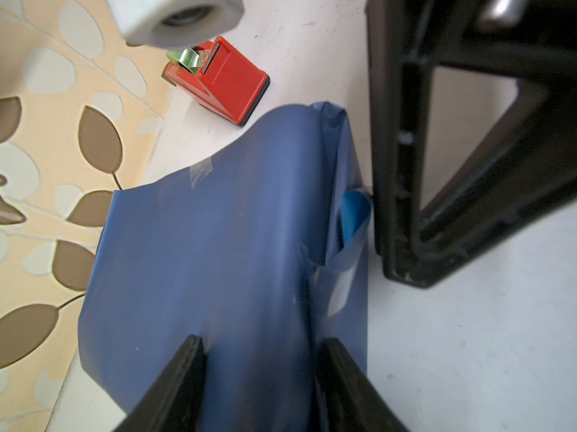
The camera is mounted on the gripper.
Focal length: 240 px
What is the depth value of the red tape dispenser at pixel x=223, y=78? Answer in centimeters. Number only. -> 24.3
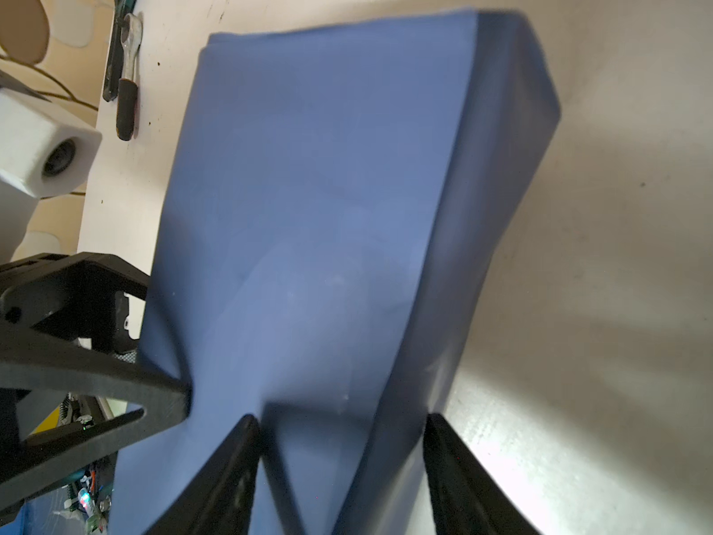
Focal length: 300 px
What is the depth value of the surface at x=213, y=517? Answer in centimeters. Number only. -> 6.0
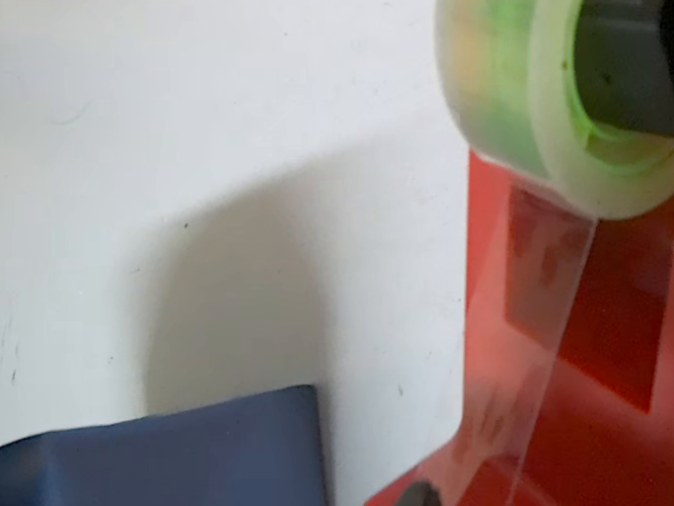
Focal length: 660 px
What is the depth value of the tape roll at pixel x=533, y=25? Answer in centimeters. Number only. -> 6.7
